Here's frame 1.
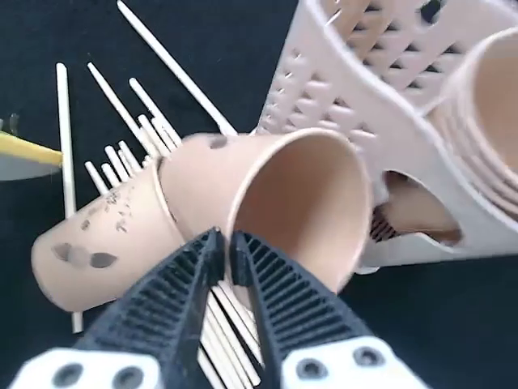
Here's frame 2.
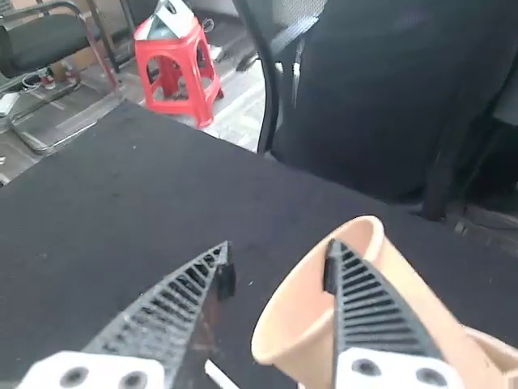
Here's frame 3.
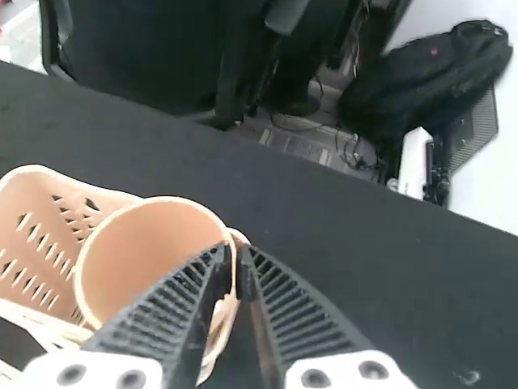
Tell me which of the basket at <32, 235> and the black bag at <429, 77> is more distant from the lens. The black bag.
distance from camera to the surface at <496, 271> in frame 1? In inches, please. 10.9 inches.
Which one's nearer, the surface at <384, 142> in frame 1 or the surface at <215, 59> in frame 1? The surface at <384, 142> in frame 1.
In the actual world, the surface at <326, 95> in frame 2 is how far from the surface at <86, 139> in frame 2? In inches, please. 15.2 inches.
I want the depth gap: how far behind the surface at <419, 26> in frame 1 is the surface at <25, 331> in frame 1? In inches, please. 1.4 inches.
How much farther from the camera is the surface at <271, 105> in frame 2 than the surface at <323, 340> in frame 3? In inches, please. 27.4 inches.
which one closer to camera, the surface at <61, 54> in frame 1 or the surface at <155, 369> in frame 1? The surface at <155, 369> in frame 1.
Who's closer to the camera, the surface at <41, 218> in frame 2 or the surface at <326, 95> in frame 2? The surface at <41, 218> in frame 2.
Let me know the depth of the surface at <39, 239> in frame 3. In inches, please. 9.3 inches.
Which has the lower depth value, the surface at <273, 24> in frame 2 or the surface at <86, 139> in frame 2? The surface at <86, 139> in frame 2.
